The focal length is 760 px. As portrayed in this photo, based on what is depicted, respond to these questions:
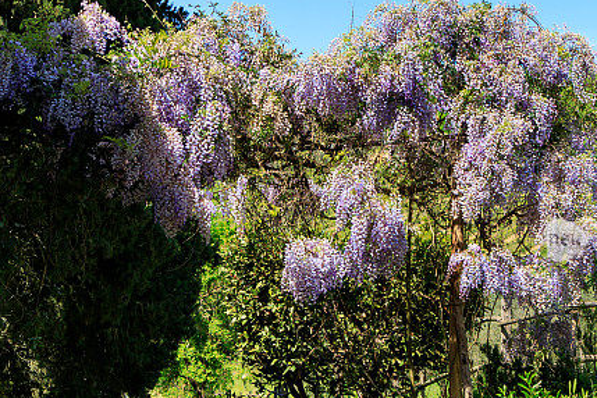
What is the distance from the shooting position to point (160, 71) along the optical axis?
18.0 ft

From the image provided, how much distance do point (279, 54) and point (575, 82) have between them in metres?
2.21

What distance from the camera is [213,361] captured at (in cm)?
1893

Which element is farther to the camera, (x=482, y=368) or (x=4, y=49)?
(x=482, y=368)

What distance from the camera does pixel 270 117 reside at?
5.95 m

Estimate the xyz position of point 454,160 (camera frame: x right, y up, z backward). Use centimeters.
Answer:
(117, 28, -574)

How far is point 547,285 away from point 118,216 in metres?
3.64

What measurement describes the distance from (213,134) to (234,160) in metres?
0.46

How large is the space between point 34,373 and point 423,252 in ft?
15.6

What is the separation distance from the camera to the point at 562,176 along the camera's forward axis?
5.51 metres

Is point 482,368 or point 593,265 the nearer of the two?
point 593,265

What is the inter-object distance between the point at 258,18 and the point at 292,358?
9.53 ft

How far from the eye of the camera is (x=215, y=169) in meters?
5.62

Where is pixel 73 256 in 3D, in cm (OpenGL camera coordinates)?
(-205, -53, -691)

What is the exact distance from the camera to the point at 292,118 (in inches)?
238

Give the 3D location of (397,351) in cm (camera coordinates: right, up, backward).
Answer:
(87, -134, -667)

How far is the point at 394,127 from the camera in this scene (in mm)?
5525

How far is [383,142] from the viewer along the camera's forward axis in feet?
19.1

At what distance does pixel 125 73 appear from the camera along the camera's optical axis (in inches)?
211

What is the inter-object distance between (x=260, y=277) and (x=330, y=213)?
1329 millimetres
